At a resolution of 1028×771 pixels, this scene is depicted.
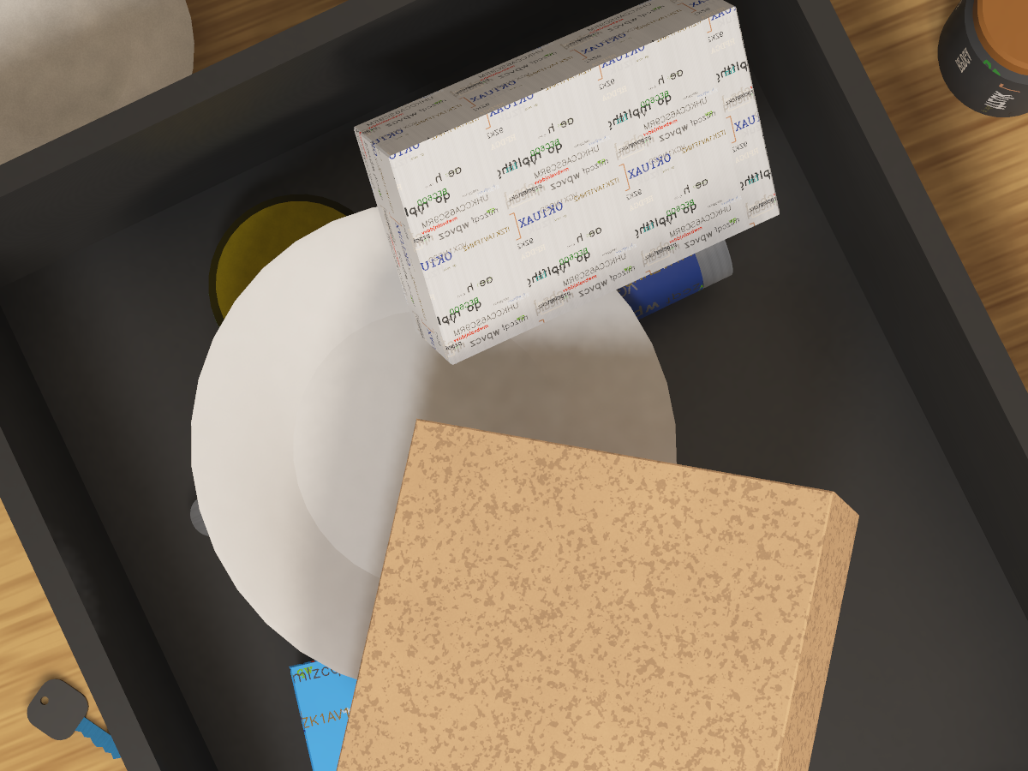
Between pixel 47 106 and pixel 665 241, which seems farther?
pixel 47 106

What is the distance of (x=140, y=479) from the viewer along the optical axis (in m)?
1.22

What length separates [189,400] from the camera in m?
1.23

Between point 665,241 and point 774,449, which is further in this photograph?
point 774,449

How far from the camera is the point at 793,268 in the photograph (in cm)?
123.4

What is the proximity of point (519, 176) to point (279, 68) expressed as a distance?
0.366ft

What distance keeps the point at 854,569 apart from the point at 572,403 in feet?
0.57

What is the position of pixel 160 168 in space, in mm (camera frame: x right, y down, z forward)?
(-158, -97, 1151)

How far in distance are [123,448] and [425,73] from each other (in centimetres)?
22.9

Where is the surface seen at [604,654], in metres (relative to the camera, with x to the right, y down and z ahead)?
(0.036, 0.107, 1.020)

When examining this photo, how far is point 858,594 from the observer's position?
1219mm

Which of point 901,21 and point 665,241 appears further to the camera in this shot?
point 901,21

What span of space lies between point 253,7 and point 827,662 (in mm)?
440

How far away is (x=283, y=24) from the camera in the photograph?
1248 mm

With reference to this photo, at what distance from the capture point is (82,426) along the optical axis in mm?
1227

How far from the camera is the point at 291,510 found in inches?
43.80

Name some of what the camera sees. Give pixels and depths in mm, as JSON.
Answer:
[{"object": "box", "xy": [570, 171], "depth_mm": 1077}]

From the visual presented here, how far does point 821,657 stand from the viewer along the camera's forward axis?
1.04 m
